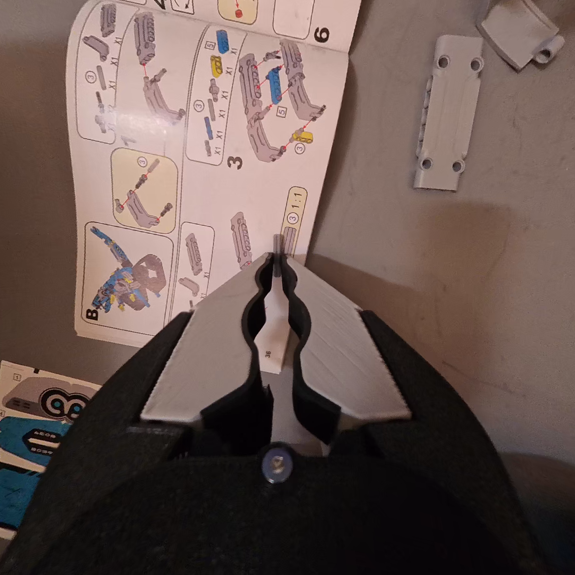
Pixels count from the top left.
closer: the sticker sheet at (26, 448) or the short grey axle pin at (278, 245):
short grey axle pin
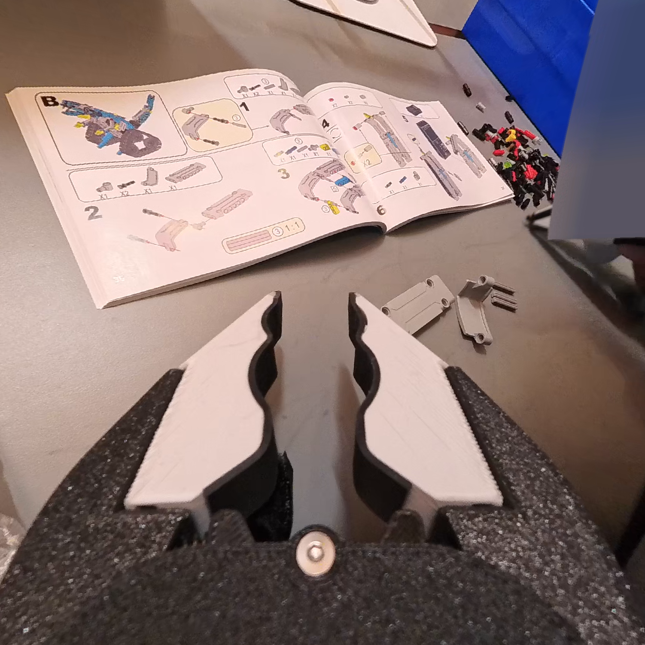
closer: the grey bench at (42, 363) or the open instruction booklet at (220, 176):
grey bench
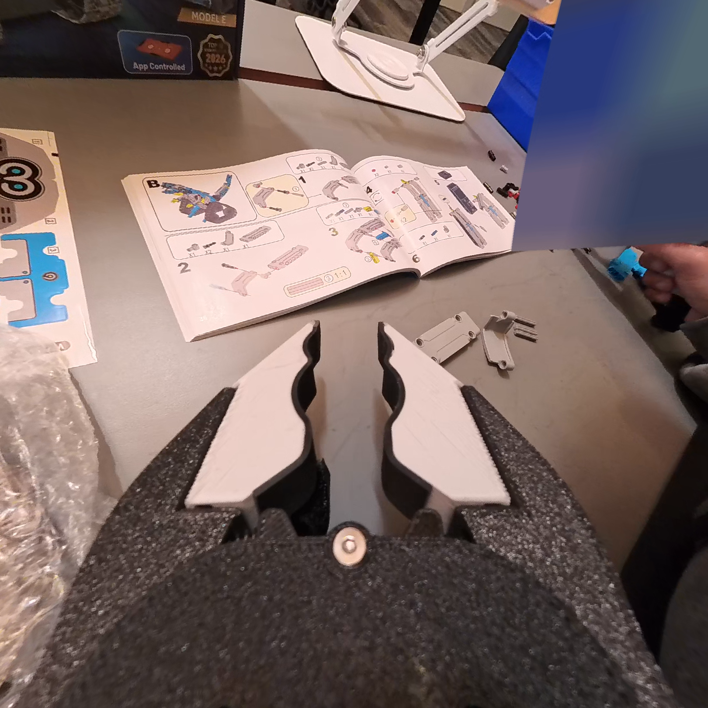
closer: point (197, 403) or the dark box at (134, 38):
point (197, 403)
